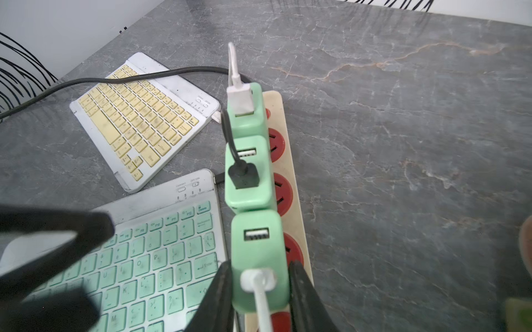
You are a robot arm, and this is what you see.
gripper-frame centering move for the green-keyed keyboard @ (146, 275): Left 10.1 cm / down 6.7 cm
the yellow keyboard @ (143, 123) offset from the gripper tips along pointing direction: 19.0 cm
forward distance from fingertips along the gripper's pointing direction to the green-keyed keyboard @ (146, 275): 4.3 cm
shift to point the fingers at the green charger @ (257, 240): Left 0.2 cm / up 1.9 cm
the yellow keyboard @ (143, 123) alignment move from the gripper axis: Left 16.4 cm / up 2.1 cm
